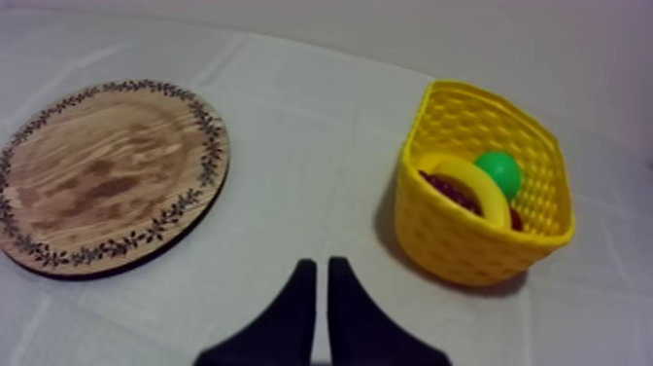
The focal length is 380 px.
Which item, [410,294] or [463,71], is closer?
[410,294]

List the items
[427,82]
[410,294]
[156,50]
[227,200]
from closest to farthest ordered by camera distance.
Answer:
1. [410,294]
2. [227,200]
3. [156,50]
4. [427,82]

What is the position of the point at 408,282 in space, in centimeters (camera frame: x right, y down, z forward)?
(6.5, 9.0, 33.6)

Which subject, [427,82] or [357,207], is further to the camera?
[427,82]

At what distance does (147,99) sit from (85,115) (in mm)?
86

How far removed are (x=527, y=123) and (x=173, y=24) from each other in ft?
1.974

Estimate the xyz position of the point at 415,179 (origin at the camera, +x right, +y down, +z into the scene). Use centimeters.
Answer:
(6.0, -0.4, 28.6)

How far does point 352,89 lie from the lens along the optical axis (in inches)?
21.46

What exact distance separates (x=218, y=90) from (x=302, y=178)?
0.193 metres

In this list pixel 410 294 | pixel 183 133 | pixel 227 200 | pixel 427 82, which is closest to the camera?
pixel 410 294

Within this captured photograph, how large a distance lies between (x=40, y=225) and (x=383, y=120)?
435 mm

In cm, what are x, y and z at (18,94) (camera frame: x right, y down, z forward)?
(-47.4, -13.3, 40.3)

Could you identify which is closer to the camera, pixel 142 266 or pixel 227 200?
pixel 142 266

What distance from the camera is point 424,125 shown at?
1.369 ft

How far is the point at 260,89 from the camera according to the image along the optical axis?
1.648ft

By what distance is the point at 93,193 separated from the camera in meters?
0.328

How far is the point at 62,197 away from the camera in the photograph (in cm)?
31.6

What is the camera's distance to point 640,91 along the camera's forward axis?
0.556 metres

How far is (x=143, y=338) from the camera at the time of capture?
0.249m

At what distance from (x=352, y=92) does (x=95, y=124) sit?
355 mm

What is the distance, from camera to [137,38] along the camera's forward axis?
0.550 metres

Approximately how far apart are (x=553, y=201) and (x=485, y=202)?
0.081 m

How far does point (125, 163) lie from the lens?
36.3 cm
